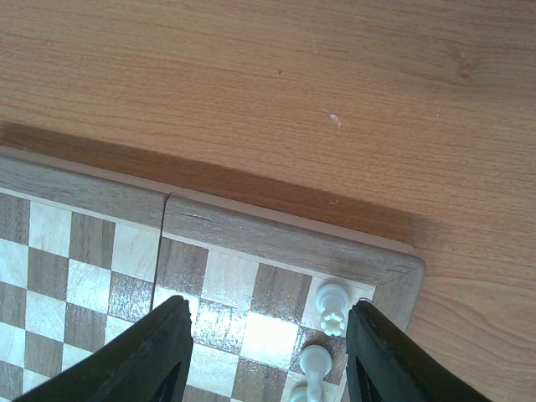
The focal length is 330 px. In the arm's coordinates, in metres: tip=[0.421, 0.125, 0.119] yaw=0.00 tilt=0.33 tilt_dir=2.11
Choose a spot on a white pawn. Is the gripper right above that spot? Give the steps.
White pawn: at (315, 359)
Spot straight below the gripper: (299, 239)
Offset right in the picture ≈ 0.011 m
Offset up in the picture ≈ -0.065 m
Picture right, in the arm's axes = (cos(yaw), sin(yaw)) = (cos(0.00), sin(0.00)) = (1.000, 0.000)
Picture up, in the arm's axes = (-sin(yaw), cos(yaw)) = (0.000, 1.000)
Move = offset right * picture right + offset up * picture up = 0.011 * (1.000, 0.000) + (-0.065) * (0.000, 1.000) = (0.011, -0.065) m
Goal = tip + move = (0.421, 0.125) + (0.011, -0.065) = (0.432, 0.060) m
Distance to move = sqrt(0.011^2 + (-0.065)^2) = 0.066 m
Lined up (within 0.02 m)? 0.066 >= 0.02, so no
